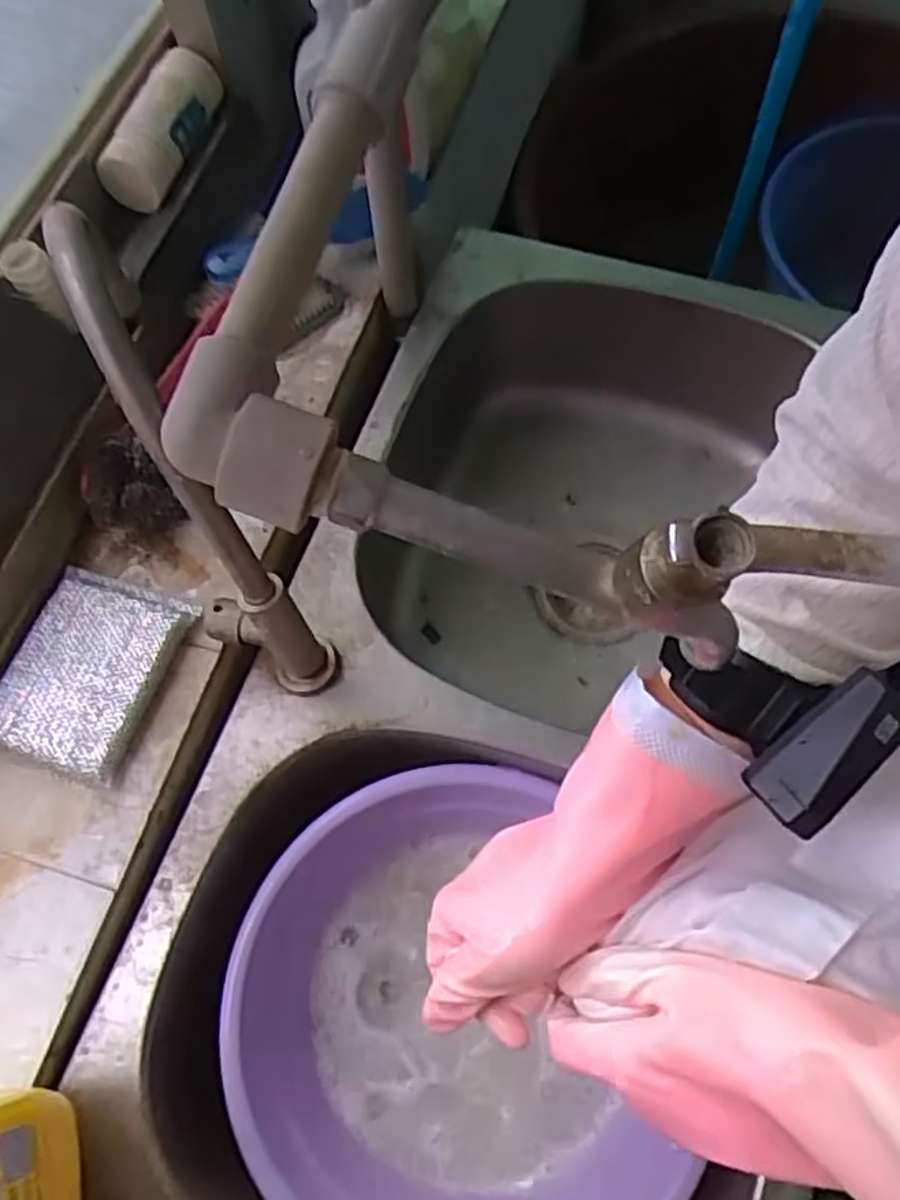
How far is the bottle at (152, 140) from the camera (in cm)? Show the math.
Edge pixels: (206, 60), (116, 202)
True size ≈ 12.1 cm
Apparent size = √((206 − 116)² + (202 − 60)²) = 168 px
Focal length ≈ 820 px
Depth = focal length × true size ÷ apparent size = 820 × 12.1 ÷ 168 = 59.1 cm
